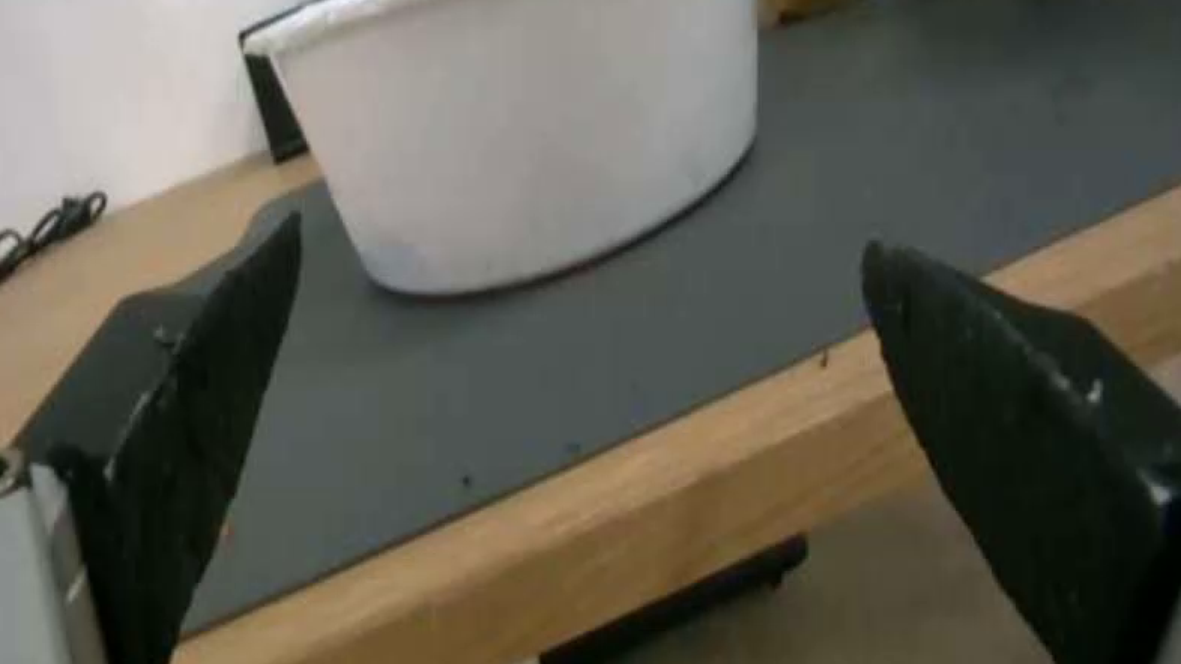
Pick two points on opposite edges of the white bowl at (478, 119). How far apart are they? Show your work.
Real size ≈ 17.0 cm
Edge pixels: (328, 180), (753, 9)
Apparent size = √((753 − 328)² + (180 − 9)²) = 458 px
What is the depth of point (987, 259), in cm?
19.6
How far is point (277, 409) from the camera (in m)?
0.26
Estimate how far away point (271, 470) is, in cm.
22.6
